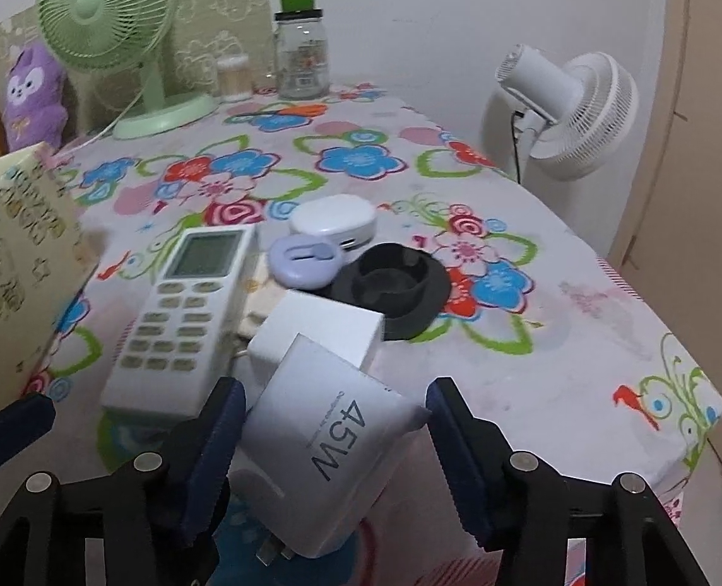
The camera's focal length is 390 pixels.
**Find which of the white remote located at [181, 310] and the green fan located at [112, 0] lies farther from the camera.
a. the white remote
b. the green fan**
b.

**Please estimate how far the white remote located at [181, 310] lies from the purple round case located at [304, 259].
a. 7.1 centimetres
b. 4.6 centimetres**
a.

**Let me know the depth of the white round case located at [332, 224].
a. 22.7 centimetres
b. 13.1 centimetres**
a.

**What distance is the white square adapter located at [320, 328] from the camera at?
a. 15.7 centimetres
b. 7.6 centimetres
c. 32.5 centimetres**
a.

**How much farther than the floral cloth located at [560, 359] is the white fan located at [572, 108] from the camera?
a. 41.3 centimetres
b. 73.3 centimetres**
a.

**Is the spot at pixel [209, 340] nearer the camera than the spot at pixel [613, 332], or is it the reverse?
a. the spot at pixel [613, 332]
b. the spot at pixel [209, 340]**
b.

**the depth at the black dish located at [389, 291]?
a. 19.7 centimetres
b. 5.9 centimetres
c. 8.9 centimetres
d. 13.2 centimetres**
a.

